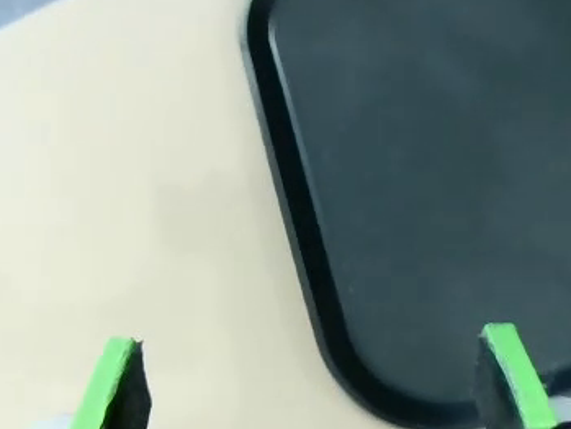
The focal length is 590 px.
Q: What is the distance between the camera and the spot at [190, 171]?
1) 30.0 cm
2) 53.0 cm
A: 1
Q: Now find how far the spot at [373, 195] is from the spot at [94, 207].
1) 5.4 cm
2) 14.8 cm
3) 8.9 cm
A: 2
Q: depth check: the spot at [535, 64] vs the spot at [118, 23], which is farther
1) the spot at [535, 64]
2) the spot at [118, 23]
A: 2
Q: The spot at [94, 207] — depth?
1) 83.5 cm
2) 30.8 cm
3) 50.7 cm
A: 2
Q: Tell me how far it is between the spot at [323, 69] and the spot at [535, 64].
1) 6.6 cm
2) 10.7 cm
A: 2
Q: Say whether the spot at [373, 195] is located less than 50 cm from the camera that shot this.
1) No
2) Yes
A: 2
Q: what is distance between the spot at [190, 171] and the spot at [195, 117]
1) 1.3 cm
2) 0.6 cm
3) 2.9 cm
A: 3
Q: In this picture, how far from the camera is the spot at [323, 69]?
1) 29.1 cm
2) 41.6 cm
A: 1
